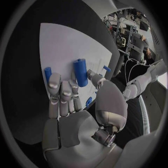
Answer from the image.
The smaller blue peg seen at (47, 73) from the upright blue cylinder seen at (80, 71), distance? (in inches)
3.0 in.

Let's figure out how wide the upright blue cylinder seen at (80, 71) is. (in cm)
3.2 cm.

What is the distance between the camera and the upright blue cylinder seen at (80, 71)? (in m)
0.117 m.

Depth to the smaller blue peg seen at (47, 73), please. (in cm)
7.7 cm.

